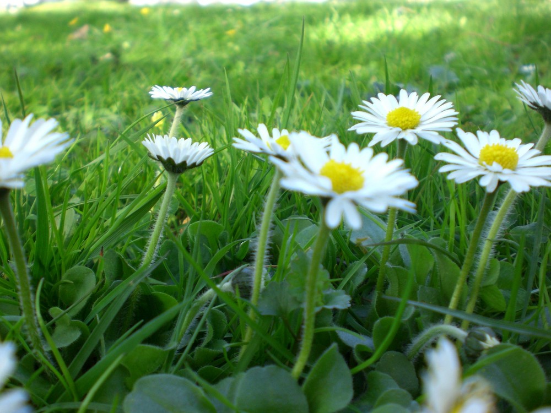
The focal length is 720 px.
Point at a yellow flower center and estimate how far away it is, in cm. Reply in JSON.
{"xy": [342, 176], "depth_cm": 11.8}
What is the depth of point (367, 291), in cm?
16.7
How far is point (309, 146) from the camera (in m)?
0.122
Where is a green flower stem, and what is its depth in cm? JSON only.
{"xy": [260, 254], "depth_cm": 13.8}
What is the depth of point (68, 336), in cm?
13.9
